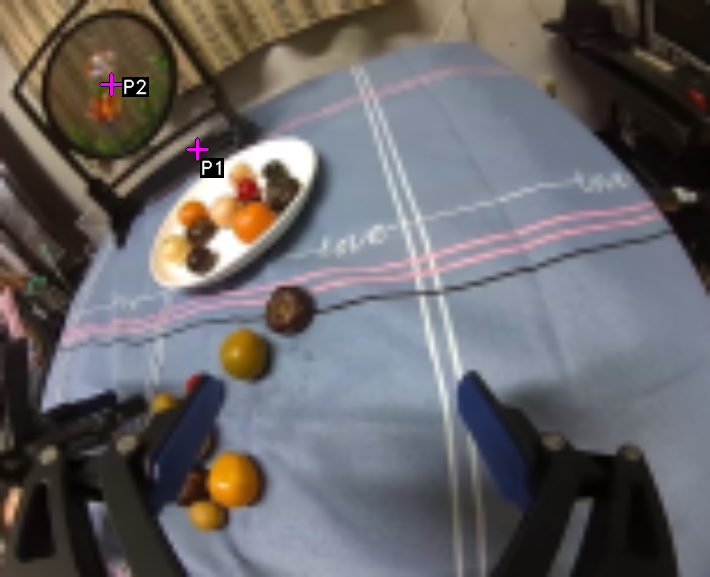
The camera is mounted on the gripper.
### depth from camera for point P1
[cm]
48.7 cm

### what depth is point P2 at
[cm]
33.1 cm

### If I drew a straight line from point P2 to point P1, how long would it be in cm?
22.2 cm

